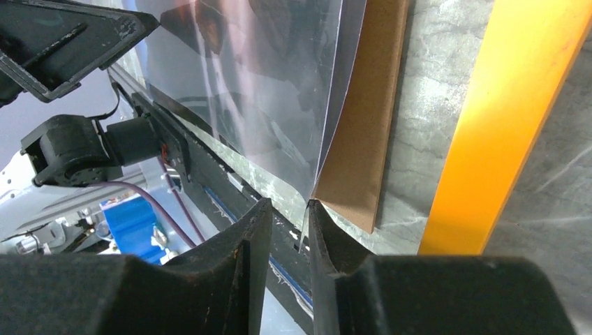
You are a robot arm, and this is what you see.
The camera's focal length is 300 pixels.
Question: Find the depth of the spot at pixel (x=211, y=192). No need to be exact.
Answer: Approx. 38 centimeters.

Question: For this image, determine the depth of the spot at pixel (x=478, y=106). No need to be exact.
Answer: Approx. 9 centimeters.

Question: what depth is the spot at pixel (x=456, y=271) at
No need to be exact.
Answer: Approx. 3 centimeters.

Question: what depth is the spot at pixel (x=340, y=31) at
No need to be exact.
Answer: Approx. 14 centimeters.

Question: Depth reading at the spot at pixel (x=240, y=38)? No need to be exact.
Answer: Approx. 20 centimeters.

